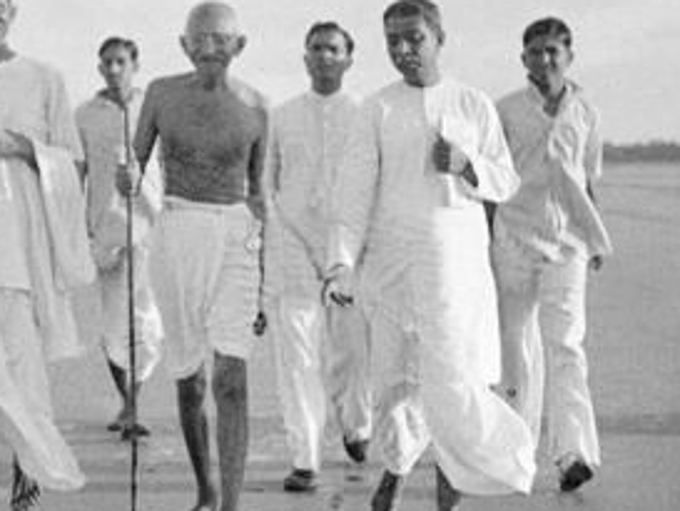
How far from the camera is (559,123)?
684cm

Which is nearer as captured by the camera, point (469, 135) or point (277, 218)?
point (469, 135)

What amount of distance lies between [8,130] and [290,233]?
213 centimetres

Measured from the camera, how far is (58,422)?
826 centimetres

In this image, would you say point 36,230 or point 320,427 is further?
point 320,427

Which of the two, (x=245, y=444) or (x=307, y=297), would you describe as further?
(x=307, y=297)

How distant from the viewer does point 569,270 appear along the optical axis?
6.84 meters

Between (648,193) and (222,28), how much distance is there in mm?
37564

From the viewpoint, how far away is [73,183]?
5.83m

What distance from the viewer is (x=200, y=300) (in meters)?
5.84

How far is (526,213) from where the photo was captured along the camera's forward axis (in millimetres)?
6857

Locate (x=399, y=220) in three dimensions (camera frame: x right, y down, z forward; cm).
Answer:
(24, -14, 564)

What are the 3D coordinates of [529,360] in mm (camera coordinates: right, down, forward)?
(924, 511, 6960)

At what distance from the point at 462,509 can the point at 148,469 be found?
5.40ft

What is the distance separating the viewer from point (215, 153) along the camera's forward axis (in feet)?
19.5

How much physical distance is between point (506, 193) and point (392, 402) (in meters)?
0.98

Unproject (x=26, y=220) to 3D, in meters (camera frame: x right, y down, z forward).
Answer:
(-1.32, -0.15, 5.76)

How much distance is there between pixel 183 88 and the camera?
6.03m

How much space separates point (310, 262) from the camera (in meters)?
7.37

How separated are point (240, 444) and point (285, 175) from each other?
2.18m

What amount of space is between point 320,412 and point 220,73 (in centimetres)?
186
